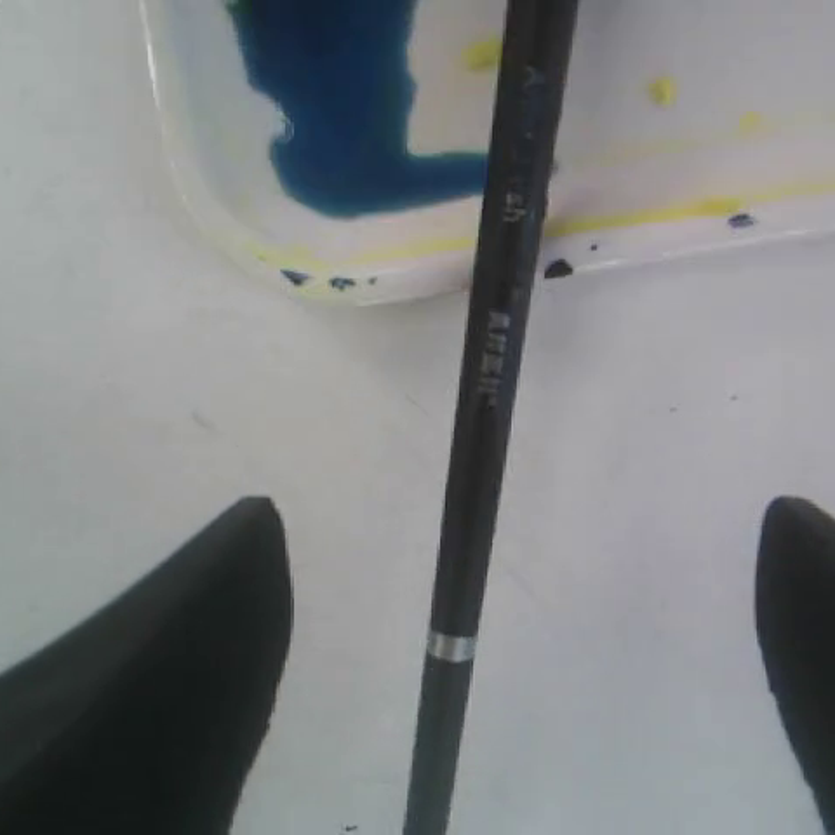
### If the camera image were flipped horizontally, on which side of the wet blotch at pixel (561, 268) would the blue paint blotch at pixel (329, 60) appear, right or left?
right

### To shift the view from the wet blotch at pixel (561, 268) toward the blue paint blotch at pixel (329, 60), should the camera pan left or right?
left

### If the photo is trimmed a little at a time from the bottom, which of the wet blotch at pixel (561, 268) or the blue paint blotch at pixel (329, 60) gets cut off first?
the wet blotch

